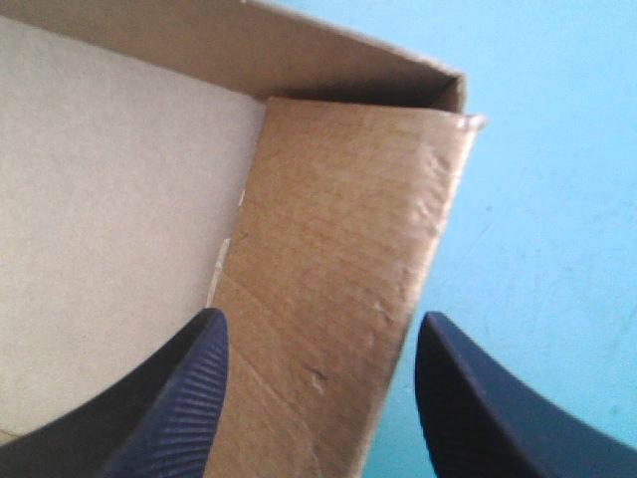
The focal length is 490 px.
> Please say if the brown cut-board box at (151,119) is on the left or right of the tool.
left
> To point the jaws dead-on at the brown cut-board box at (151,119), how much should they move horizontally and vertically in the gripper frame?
7.4 centimetres to the left / 3.6 centimetres up
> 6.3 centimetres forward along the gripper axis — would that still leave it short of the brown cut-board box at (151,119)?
Yes
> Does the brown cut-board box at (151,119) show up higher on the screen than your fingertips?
Yes
